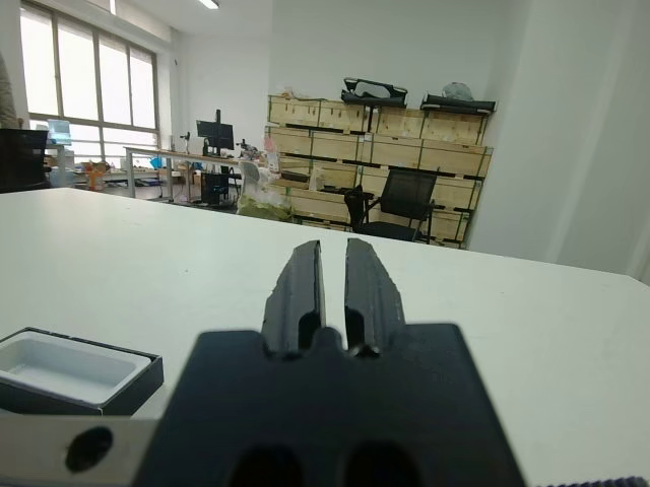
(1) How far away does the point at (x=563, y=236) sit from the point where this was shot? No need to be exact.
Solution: The point at (x=563, y=236) sits about 2.15 metres away.
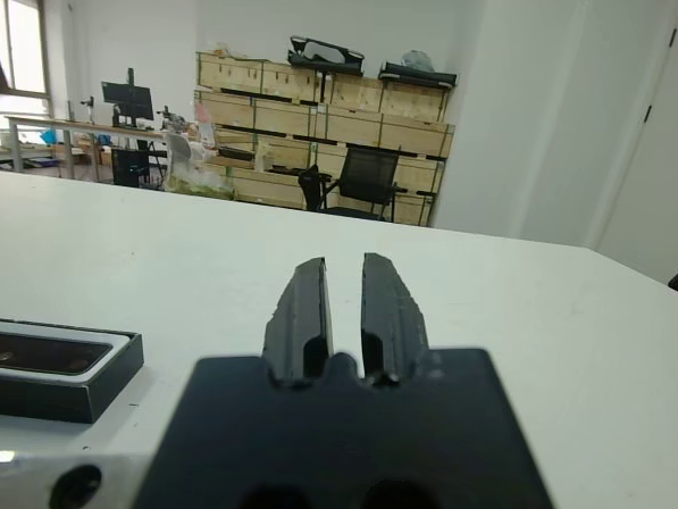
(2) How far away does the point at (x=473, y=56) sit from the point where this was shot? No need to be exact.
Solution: The point at (x=473, y=56) sits about 2.26 metres away.
